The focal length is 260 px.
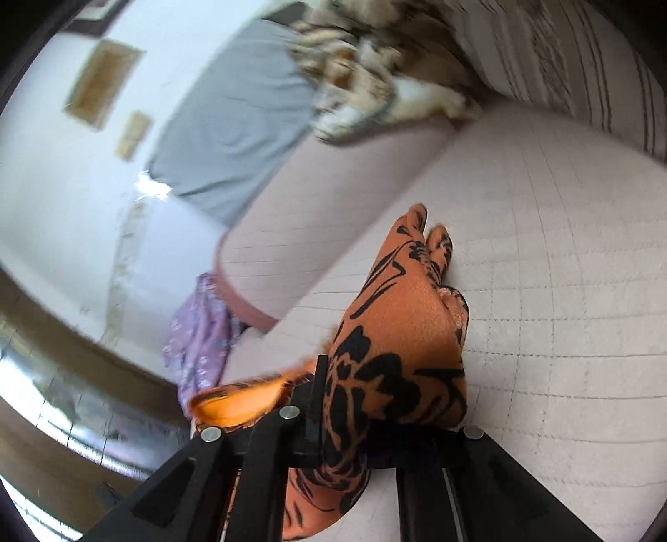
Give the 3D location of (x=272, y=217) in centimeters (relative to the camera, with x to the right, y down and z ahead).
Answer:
(-12.3, -14.5, 47.2)

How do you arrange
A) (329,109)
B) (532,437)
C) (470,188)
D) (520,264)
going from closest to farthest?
1. (532,437)
2. (520,264)
3. (470,188)
4. (329,109)

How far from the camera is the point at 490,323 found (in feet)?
0.644

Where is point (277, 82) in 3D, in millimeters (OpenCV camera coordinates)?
(-124, -443, 398)

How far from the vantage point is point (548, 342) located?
146mm

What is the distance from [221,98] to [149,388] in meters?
1.315

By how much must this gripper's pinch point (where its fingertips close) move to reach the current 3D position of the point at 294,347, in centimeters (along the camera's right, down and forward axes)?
(-7.3, 5.7, 29.8)

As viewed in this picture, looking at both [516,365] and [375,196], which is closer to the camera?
[516,365]

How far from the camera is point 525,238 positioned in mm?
200

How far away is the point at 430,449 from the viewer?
6.1 cm

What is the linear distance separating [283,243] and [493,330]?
1.281ft

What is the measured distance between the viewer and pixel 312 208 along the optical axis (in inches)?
17.41

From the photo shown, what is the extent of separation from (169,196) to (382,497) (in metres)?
0.811

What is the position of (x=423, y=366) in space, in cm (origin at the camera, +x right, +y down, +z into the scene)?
(2.6, 2.2, 7.1)

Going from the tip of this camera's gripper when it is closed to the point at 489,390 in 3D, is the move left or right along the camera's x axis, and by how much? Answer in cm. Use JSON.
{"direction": "right", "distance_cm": 12.0}

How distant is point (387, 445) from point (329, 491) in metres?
0.041

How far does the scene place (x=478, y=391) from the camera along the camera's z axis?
175 mm

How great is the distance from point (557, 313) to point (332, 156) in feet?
1.338

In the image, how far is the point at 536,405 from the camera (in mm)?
131

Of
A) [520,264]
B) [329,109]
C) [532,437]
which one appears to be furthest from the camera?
[329,109]

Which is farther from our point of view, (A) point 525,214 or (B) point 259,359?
(B) point 259,359

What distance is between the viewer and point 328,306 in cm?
41.5

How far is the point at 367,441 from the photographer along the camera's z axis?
69 mm

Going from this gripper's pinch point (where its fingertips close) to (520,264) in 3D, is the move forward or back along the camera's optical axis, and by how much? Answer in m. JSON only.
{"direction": "forward", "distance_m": 0.066}

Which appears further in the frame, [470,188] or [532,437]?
[470,188]

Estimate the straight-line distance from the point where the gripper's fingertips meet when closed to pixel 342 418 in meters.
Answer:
0.058

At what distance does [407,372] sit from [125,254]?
0.981 m
